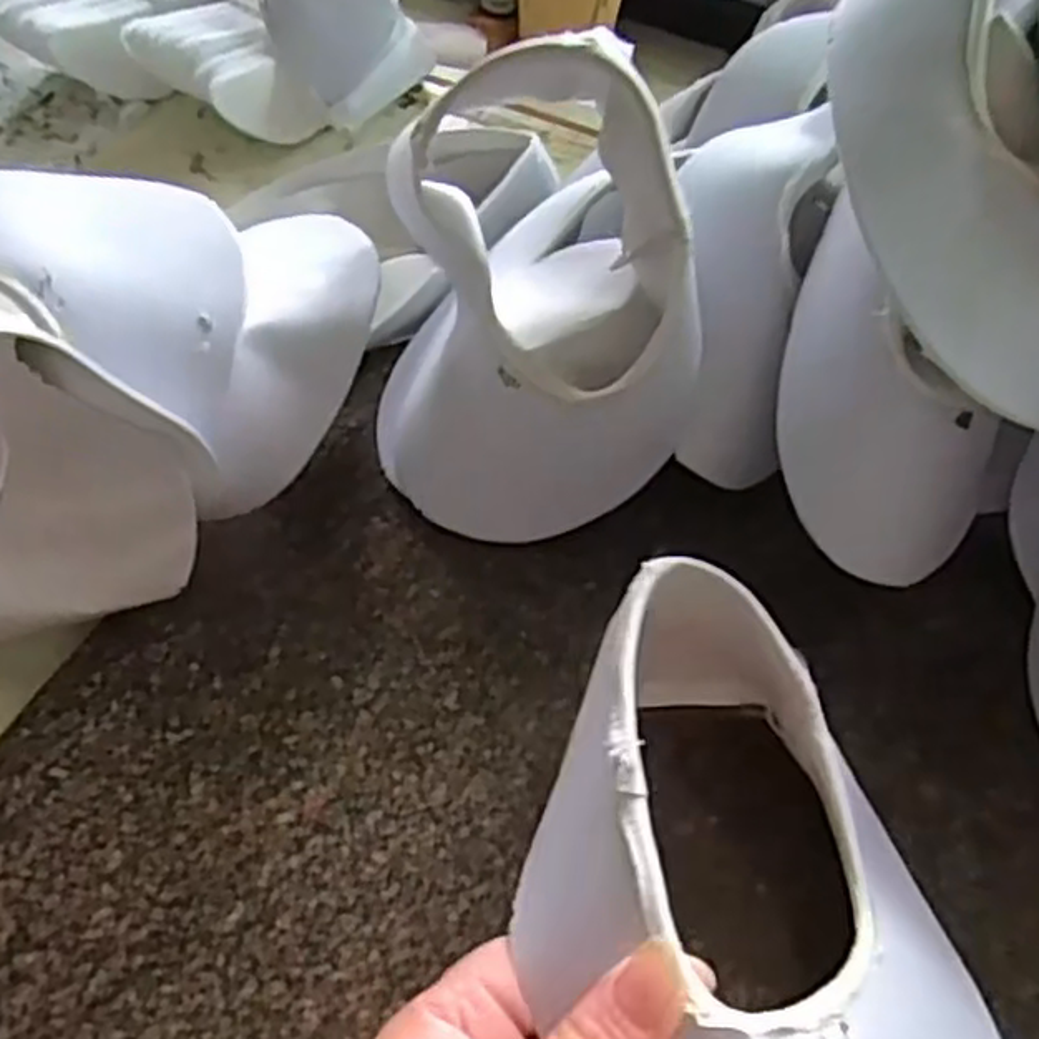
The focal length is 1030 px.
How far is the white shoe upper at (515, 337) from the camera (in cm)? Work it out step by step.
Edge pixels: (556, 35), (530, 543)
Real size ≈ 18.7 cm
Size in pixels = √((556 − 530)² + (543 − 35)²) = 509 px
Distance from the camera = focal length × real size ÷ size in pixels = 1030 × 18.7 ÷ 509 = 37.8 cm
